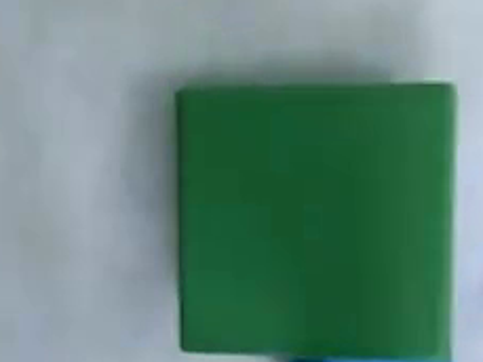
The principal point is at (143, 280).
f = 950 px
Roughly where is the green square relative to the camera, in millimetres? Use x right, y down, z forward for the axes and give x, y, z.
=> (23, -9, 125)
